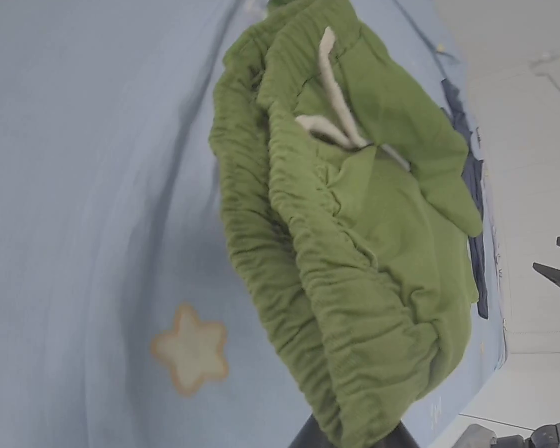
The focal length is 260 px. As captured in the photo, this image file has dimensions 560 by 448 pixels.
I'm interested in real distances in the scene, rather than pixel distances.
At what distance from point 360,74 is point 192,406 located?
0.612 feet

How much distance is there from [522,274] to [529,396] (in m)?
0.437

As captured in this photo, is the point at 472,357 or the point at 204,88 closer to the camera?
the point at 204,88

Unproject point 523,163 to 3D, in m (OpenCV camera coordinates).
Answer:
(0.938, -0.299, 0.749)

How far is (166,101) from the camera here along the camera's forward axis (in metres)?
0.128

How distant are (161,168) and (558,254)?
42.62 inches

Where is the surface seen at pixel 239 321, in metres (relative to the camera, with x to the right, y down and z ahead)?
(-0.021, 0.046, 0.124)

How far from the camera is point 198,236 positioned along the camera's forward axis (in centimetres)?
12.4

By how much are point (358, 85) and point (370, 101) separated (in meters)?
0.012

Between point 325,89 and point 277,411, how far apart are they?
6.82 inches

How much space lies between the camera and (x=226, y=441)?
0.099 meters

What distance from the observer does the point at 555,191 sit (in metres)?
0.614

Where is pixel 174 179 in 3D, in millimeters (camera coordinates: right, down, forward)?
(-49, -21, 123)

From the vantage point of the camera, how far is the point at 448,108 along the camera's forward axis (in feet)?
1.956

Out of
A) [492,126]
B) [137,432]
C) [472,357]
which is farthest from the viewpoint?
[492,126]

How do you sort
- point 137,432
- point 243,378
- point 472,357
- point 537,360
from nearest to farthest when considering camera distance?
point 137,432 → point 243,378 → point 472,357 → point 537,360

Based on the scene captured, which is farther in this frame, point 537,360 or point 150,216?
point 537,360

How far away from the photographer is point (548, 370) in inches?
17.22

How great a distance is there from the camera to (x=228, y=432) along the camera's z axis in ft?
0.331

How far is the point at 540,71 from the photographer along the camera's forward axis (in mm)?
759

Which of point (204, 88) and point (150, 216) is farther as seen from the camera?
point (204, 88)

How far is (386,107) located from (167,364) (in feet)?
0.575

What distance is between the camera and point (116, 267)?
99 mm
